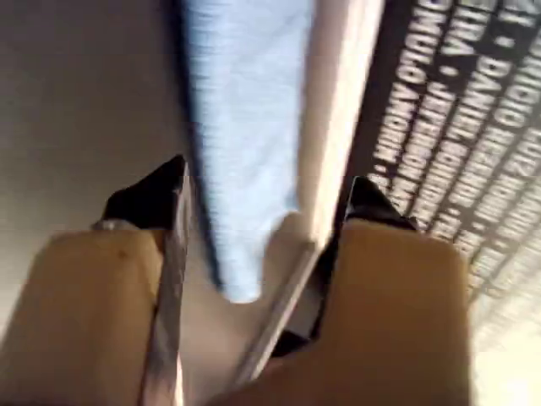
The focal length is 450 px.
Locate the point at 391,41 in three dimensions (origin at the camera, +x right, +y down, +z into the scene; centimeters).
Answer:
(17.7, -20.9, 55.1)

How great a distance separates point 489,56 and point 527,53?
39 millimetres

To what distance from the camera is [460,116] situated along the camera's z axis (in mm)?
585

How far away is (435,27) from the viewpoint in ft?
1.682

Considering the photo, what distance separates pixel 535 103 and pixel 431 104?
4.69 inches

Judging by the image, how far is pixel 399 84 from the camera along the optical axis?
0.594 m

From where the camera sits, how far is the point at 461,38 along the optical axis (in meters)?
0.509

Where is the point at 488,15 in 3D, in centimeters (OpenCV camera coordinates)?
(25.8, -21.0, 47.8)

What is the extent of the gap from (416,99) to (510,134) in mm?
126

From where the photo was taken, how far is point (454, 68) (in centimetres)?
54.1

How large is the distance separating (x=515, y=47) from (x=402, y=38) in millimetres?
123

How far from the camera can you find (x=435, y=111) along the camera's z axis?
0.598 metres

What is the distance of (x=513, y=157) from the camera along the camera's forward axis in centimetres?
59.1

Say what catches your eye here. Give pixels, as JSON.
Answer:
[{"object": "cloth", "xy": [246, 127]}]

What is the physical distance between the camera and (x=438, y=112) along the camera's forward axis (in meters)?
0.597
